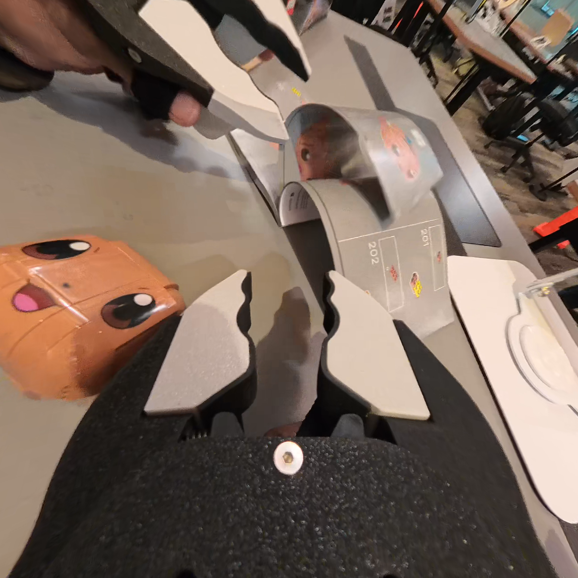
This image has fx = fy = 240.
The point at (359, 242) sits 163mm from the camera.
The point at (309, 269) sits 195mm from the camera.
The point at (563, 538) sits 172mm from the camera.
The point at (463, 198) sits 336mm from the camera.
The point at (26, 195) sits 145mm from the camera.
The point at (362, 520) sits 42mm from the camera.
